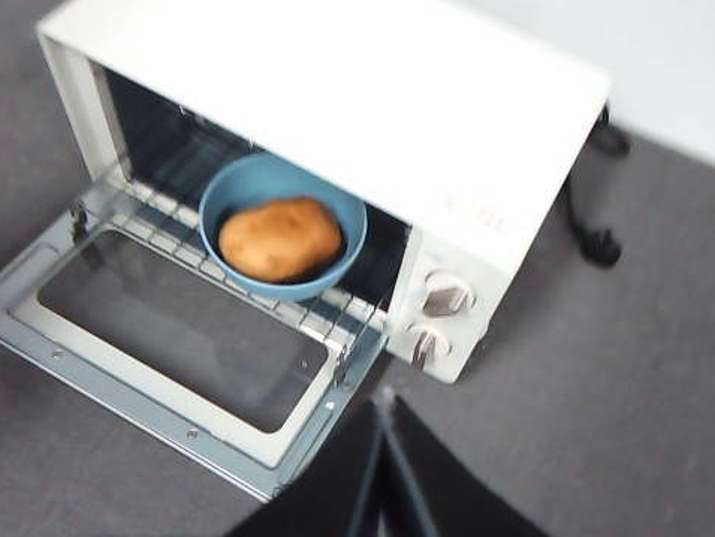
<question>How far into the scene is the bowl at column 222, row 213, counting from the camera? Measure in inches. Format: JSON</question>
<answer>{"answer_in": 20.1}</answer>
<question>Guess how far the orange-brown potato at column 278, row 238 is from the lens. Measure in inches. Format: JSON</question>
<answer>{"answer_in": 18.6}</answer>
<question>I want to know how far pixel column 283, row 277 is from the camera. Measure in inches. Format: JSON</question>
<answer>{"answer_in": 18.8}</answer>
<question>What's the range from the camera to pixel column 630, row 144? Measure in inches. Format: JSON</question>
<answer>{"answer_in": 30.1}</answer>
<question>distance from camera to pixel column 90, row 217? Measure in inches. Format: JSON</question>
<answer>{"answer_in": 24.1}</answer>
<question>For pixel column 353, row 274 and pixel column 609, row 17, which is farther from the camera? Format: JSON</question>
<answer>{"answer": "pixel column 609, row 17"}</answer>
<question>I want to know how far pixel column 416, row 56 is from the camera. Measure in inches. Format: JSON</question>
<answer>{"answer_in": 19.4}</answer>
